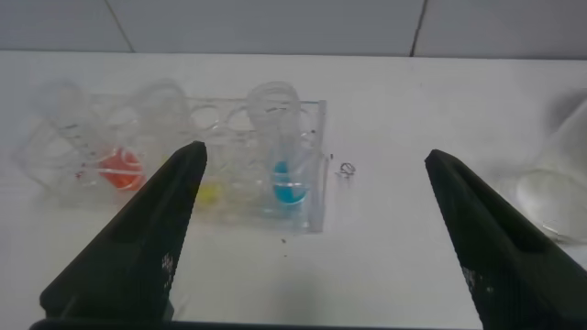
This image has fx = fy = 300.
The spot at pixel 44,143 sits 35.3 centimetres from the camera.
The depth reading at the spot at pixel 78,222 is 28.0 centimetres.
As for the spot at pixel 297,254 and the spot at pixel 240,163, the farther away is the spot at pixel 240,163.
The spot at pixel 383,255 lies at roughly 23.4 centimetres from the camera.
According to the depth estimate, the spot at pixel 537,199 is 25.0 centimetres from the camera.
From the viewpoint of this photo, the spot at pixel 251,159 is 28.9 centimetres away.
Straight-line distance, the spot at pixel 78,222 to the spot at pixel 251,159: 17.5 centimetres.
